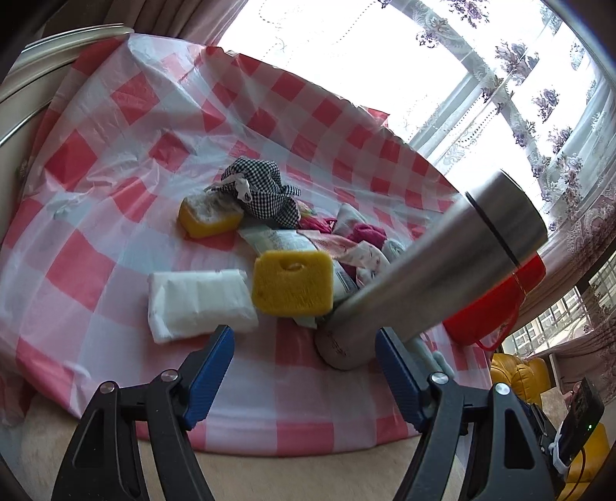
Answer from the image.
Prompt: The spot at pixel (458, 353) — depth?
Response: 35.8 cm

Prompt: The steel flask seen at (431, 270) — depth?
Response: 13.5 cm

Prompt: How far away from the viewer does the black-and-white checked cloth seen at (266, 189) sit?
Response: 25.5 cm

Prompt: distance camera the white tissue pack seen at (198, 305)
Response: 16.5 cm

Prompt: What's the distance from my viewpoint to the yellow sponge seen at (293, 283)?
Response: 19.0 cm

